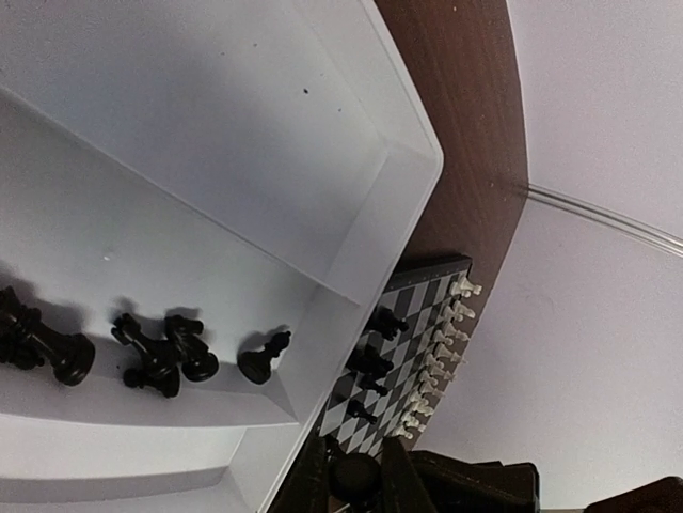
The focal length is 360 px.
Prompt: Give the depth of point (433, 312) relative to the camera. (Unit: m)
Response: 0.391 m

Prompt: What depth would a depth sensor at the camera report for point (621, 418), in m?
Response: 0.585 m

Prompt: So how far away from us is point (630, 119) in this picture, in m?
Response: 0.410 m

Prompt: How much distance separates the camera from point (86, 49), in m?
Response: 0.076 m

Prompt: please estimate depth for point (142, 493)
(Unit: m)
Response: 0.151 m

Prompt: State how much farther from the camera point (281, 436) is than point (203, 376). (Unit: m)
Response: 0.054 m

